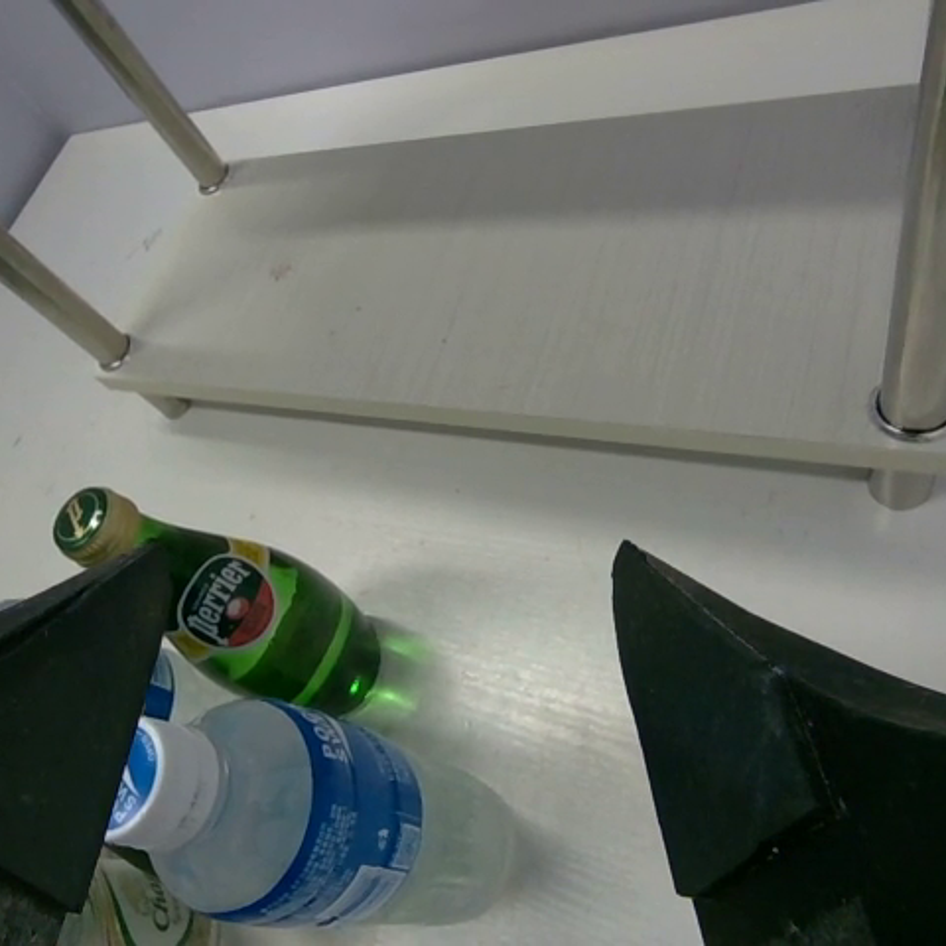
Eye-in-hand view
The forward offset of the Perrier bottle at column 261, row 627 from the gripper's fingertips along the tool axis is 2.9 in.
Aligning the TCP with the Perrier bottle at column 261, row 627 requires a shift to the left.
